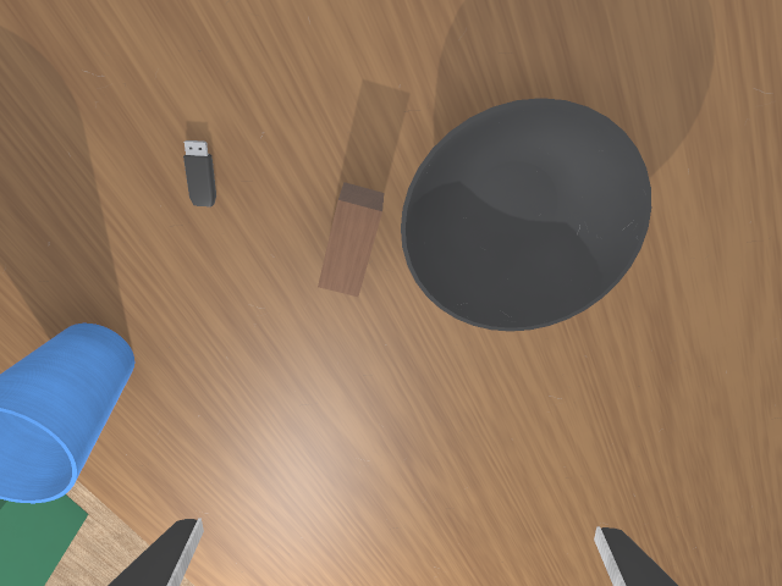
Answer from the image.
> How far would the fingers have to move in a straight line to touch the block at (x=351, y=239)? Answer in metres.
0.221 metres.
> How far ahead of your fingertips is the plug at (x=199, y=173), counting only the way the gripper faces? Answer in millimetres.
242 millimetres.
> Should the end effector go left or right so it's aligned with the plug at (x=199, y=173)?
Left.
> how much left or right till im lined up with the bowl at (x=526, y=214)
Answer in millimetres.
Right: 88 millimetres.
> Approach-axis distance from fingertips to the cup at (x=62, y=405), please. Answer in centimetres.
17.5 centimetres.
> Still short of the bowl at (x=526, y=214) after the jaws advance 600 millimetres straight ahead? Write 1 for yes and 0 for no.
0
